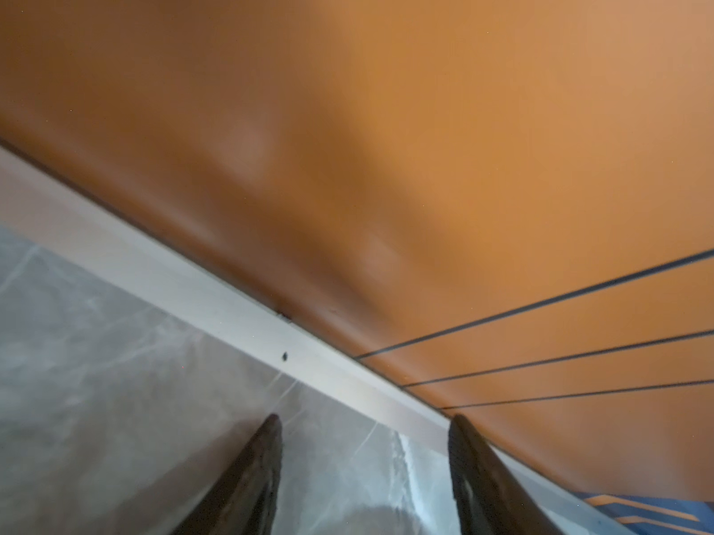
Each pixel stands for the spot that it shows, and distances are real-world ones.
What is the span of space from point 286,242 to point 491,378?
0.385 ft

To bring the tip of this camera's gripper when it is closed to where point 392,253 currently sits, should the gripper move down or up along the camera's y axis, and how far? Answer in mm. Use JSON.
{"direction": "up", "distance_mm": 54}

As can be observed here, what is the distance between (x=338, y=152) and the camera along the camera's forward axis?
0.247ft

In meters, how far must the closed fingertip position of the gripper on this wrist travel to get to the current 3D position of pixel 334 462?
0.028

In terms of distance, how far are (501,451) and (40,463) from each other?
251 millimetres

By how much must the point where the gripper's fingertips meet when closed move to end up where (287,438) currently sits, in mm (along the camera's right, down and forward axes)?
(-26, 5, 10)

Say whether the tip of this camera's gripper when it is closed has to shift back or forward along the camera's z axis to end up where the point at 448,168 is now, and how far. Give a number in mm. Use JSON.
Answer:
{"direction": "back", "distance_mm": 23}

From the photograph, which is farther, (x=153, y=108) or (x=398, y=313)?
(x=398, y=313)

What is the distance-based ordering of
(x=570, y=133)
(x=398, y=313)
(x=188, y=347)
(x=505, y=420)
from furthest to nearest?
1. (x=505, y=420)
2. (x=398, y=313)
3. (x=188, y=347)
4. (x=570, y=133)

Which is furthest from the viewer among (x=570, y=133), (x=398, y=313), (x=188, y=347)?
(x=398, y=313)

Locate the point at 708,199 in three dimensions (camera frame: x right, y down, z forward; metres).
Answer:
(0.077, -0.014, 0.063)

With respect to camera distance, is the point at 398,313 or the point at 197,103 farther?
the point at 398,313

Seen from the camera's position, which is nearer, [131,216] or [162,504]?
[162,504]

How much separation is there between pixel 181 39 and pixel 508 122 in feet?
0.233

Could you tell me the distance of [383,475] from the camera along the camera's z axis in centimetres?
12.5

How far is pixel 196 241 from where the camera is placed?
0.115m

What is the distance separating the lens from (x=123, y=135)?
87 millimetres

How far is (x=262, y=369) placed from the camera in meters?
0.107

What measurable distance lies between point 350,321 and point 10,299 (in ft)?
0.334

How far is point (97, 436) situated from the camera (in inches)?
2.99

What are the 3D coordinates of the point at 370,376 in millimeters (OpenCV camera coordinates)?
(7, 54, 159)

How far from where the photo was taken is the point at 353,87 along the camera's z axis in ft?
0.207

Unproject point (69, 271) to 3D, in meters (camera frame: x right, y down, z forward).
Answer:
(-0.077, 0.001, 0.083)

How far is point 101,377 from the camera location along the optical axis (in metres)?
0.080

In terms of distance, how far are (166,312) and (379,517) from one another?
4.14 inches

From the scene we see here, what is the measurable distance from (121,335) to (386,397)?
12.0 cm

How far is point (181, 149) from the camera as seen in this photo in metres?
0.086
